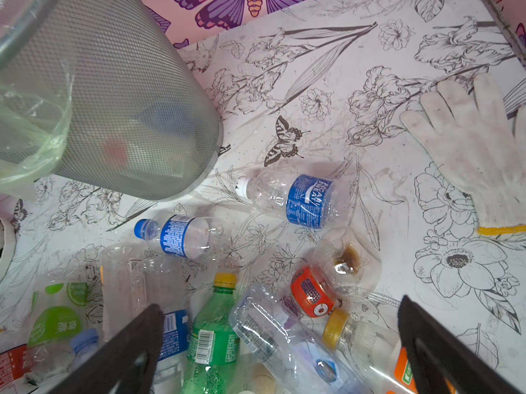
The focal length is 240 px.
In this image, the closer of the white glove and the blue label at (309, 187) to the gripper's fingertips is the blue label.
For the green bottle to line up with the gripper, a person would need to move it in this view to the right.
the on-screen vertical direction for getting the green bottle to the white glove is up
